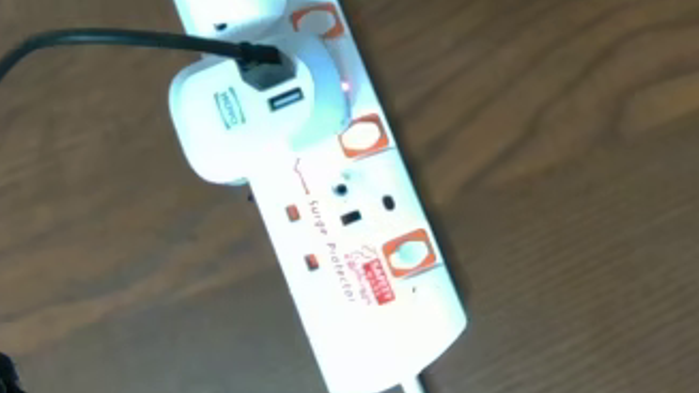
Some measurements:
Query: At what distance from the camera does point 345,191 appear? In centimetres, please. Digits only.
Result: 29.9
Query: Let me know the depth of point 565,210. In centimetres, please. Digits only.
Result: 32.1
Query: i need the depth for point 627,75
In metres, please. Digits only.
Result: 0.324
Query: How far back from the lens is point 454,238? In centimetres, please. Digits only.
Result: 32.3
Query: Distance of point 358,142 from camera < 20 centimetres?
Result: No
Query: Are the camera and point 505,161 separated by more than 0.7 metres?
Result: No
